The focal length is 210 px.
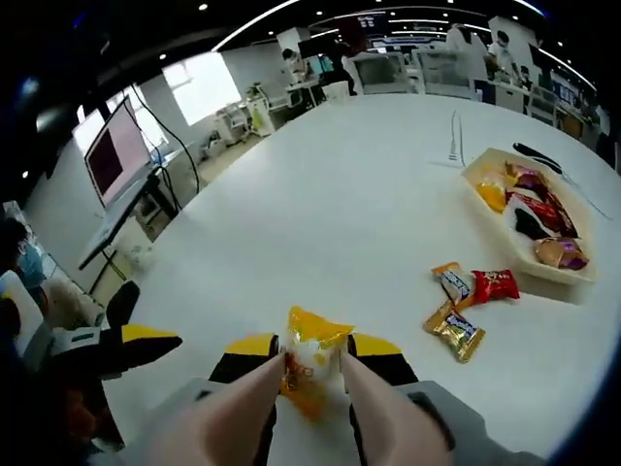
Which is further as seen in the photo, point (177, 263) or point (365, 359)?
point (177, 263)

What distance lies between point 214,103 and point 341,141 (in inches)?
202.33

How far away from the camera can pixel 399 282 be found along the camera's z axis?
0.149 metres

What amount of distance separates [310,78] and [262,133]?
165.3 centimetres

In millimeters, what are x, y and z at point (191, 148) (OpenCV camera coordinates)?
(-1157, -871, 1547)

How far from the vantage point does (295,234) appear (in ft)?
0.727

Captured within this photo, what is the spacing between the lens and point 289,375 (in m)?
0.109

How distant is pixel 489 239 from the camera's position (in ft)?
0.464

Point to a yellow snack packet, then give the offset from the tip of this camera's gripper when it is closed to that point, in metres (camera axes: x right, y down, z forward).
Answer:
(313,364), offset (-0.011, 0.019, -0.021)

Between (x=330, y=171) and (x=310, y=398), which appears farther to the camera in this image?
(x=330, y=171)

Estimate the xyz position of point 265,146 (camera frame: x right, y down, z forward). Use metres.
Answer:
(-0.127, -0.246, 0.488)

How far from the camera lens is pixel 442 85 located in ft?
3.184

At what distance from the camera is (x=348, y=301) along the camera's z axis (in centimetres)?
15.2

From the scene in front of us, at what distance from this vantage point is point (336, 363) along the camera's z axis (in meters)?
0.109

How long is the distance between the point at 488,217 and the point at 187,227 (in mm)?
442

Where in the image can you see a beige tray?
(485, 159)

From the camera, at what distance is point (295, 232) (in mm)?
224

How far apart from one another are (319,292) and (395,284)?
2.43 inches

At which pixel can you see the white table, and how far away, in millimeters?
(349, 184), 255 millimeters

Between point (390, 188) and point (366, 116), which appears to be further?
point (366, 116)
